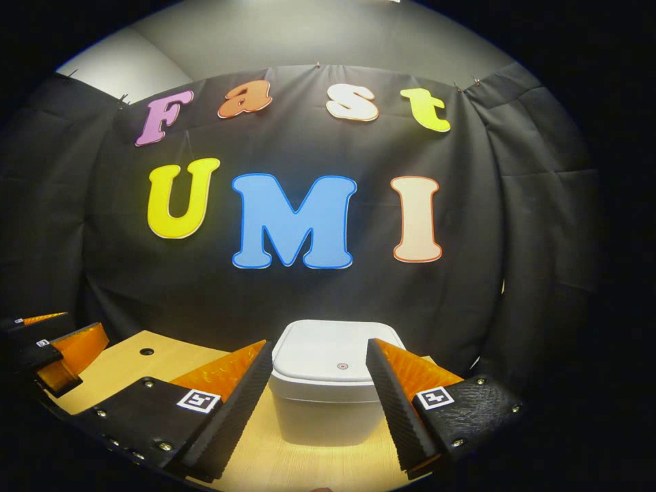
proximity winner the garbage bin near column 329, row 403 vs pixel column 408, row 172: The garbage bin near column 329, row 403
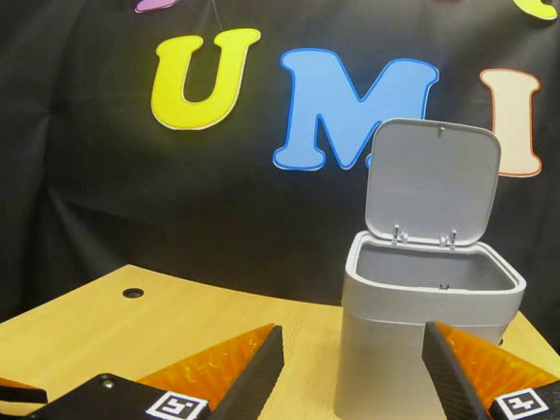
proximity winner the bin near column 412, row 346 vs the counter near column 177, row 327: The bin
